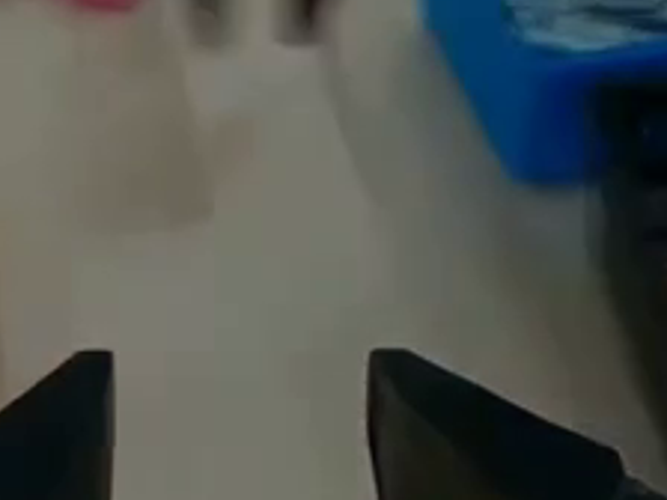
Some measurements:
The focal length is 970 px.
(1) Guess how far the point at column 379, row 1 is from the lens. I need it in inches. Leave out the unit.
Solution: 14
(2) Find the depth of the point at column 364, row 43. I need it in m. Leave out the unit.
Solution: 0.34
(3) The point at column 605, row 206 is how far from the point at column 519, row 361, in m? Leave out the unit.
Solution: 0.04
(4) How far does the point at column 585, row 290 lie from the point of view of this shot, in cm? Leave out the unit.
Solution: 27
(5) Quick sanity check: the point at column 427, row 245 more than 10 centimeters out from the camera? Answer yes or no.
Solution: yes
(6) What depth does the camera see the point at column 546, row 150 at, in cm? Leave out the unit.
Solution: 28
